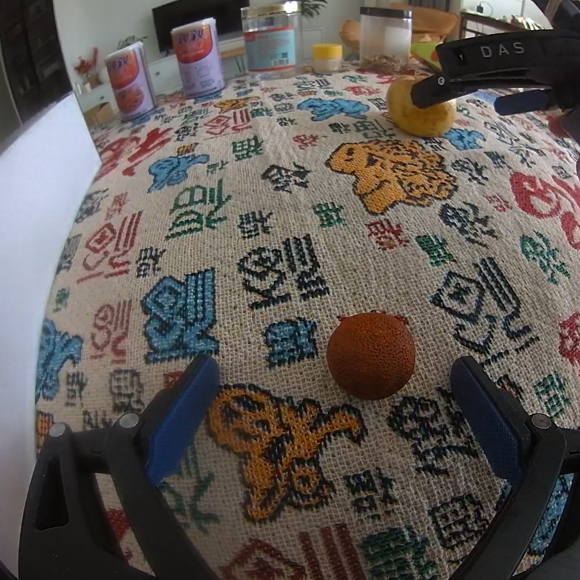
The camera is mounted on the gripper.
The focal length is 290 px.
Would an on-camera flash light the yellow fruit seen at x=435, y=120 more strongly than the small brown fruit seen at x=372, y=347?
no
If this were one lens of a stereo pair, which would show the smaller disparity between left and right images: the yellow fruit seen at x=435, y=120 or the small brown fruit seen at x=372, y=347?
the yellow fruit
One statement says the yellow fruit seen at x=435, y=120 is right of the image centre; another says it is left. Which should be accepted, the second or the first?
the first
